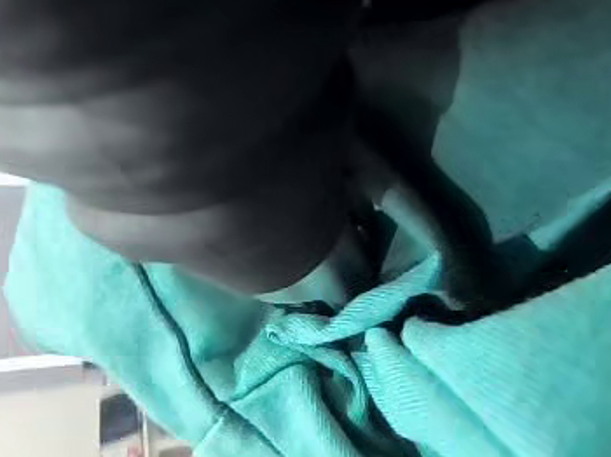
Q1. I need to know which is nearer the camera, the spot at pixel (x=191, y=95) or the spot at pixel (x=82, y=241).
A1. Between the spot at pixel (x=191, y=95) and the spot at pixel (x=82, y=241), the one closer to the camera is the spot at pixel (x=191, y=95).

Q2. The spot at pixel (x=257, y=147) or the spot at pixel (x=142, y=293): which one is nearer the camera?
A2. Measured from the camera, the closer of the spot at pixel (x=257, y=147) and the spot at pixel (x=142, y=293) is the spot at pixel (x=257, y=147).

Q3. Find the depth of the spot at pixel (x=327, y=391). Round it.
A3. The spot at pixel (x=327, y=391) lies at roughly 10 centimeters from the camera.

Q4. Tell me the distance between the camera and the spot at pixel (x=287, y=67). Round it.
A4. In this image, the depth of the spot at pixel (x=287, y=67) is roughly 7 centimeters.

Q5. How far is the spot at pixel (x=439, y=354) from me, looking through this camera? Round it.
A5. Seen from the camera, the spot at pixel (x=439, y=354) lies at a depth of 8 centimeters.

